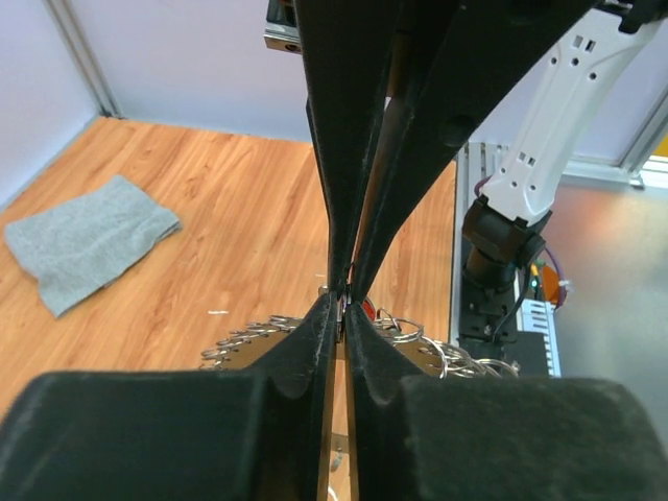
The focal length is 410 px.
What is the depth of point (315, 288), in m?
0.553
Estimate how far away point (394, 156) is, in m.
0.105
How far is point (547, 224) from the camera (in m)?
0.631
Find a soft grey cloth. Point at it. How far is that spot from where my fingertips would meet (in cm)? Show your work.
Where the fingertips would meet: pixel (338, 305), depth ≈ 14.9 cm
Soft grey cloth: pixel (77, 245), depth ≈ 56.6 cm
Ahead = object depth - fingertip depth = 56.6 - 14.9 = 41.7 cm
Right of the fingertips ≈ -36.8 cm
Down from the fingertips ≈ -3.0 cm
Distance = √(ahead² + right² + down²) = √(41.7² + (-36.8)² + (-3.0)²) = 55.7 cm
